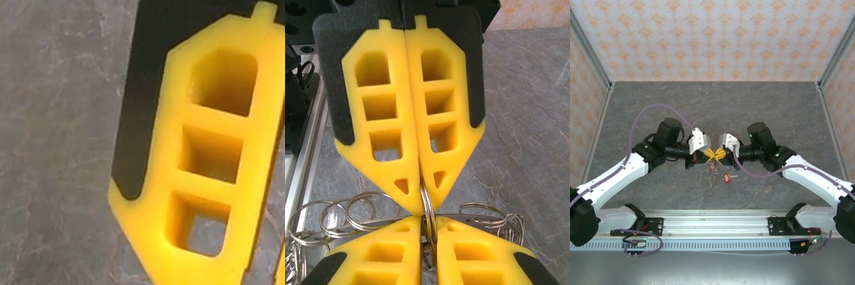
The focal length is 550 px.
(1) Is the spot at pixel (x=21, y=105) or is the spot at pixel (x=15, y=266) the farther one from the camera?
Solution: The spot at pixel (x=21, y=105) is farther.
(2) Depth of the spot at pixel (x=46, y=121) minus depth of the spot at pixel (x=141, y=271)?
Solution: I'd say 80mm.
(3) Between the spot at pixel (x=21, y=105) and the spot at pixel (x=118, y=228), how far is it?
Solution: Just about 129mm.
